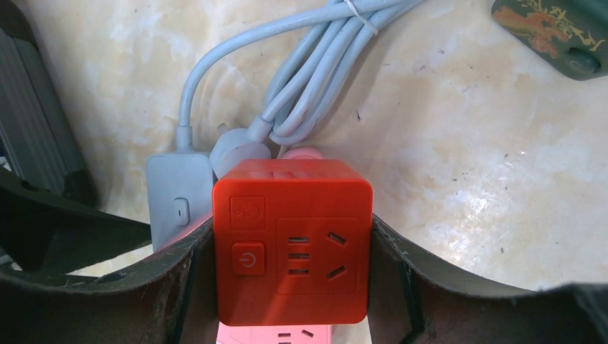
Along the camera's viewing axis, the bench at 466,143 is 16.6 cm out.
From the look of it, the red cube at 292,244 is 10.9 cm from the camera.
Measured from the camera, the grey plug at 240,153 is 18.1 cm away.
Compared with point 485,196, point 13,166 is farther from the lens by 4.1 cm.
The segment joining point 576,29 and the red cube at 292,244 has a length of 13.2 cm.
